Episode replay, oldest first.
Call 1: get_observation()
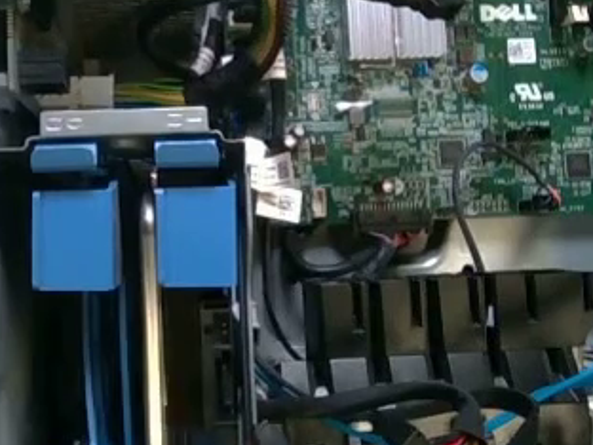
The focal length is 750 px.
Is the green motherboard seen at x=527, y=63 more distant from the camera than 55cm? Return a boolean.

false

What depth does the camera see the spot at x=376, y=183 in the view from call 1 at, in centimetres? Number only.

34.3

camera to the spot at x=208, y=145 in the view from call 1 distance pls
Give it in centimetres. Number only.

19.0

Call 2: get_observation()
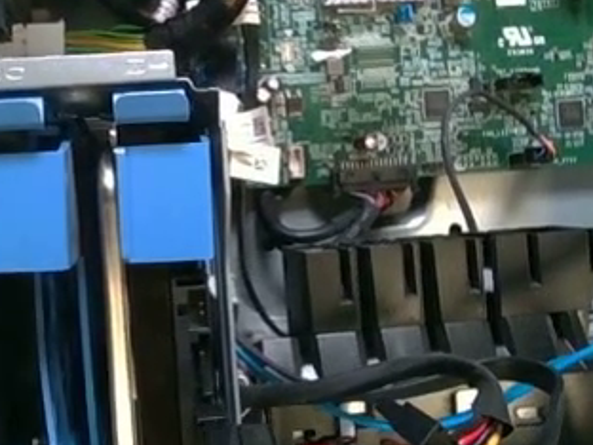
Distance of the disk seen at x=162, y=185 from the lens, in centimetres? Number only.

16.5

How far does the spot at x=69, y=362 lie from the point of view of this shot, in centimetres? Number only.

18.5

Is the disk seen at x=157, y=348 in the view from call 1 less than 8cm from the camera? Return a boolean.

false

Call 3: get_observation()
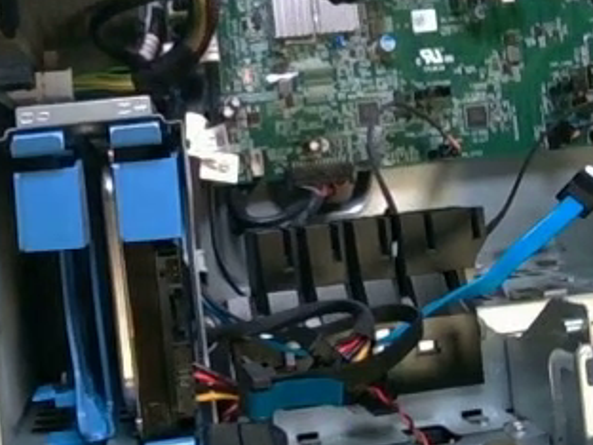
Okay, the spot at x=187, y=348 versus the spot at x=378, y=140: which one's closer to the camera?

spot at x=187, y=348

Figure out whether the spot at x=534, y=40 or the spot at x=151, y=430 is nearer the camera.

spot at x=151, y=430

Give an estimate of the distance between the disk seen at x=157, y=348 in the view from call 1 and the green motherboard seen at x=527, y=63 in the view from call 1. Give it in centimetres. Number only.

23.8

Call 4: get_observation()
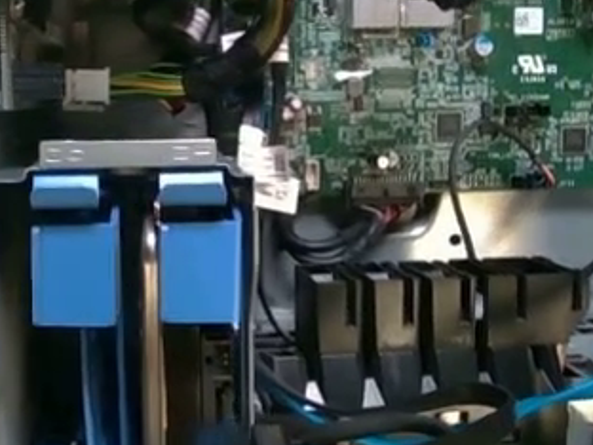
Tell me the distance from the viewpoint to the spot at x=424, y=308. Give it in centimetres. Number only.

27.6

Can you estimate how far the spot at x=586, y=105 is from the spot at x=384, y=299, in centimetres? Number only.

15.4

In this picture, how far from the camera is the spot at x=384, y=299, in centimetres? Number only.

27.0

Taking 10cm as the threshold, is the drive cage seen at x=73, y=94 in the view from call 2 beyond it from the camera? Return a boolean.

true

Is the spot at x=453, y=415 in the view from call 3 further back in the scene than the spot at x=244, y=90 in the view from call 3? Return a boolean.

false

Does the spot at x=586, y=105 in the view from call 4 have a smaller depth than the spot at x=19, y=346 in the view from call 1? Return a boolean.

false

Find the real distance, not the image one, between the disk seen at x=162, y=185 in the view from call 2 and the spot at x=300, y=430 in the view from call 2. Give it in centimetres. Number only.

9.9

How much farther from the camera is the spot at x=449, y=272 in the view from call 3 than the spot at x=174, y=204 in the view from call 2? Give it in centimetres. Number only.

17.0

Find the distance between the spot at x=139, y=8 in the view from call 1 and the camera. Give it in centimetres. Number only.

27.0

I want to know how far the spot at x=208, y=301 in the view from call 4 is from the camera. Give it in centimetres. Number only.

19.4

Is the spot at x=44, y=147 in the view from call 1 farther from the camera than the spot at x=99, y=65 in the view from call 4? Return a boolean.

false

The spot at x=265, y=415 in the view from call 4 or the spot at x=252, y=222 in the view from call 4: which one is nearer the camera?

spot at x=252, y=222 in the view from call 4

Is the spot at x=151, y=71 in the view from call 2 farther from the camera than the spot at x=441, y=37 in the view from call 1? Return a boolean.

false

